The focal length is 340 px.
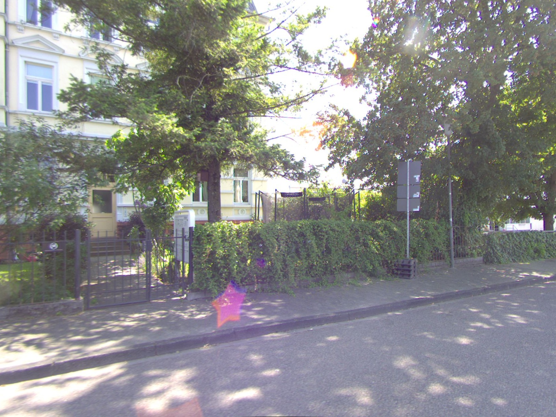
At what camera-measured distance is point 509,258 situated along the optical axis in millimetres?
12013

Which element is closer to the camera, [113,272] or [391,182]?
[113,272]

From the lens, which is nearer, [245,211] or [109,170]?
[109,170]

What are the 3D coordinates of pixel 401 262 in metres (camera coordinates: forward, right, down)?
(8.62, 3.14, 1.31)

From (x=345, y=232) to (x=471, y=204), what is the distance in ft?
19.8

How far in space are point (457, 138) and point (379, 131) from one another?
4104mm

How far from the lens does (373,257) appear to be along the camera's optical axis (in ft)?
29.0

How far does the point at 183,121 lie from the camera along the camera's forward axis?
7.88 m

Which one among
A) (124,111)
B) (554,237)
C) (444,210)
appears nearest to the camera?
(124,111)

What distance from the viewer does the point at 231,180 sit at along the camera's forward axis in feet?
64.1

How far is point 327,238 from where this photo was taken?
26.4 ft

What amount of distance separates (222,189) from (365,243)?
39.0 feet

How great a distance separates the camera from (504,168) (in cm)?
989

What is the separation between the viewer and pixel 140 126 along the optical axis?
5863 millimetres

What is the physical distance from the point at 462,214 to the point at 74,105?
1112 centimetres

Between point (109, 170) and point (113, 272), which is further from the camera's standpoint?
point (113, 272)

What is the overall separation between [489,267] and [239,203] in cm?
1298

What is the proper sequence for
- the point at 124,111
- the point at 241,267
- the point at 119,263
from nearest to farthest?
1. the point at 124,111
2. the point at 241,267
3. the point at 119,263

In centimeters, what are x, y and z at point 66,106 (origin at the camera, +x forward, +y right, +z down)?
(627, -383, -178)

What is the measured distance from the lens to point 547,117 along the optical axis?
1000 cm

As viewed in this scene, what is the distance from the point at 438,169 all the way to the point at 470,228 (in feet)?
9.49

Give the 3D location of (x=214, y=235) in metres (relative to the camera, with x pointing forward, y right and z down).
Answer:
(6.52, -1.20, 0.50)

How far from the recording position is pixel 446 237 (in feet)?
35.2
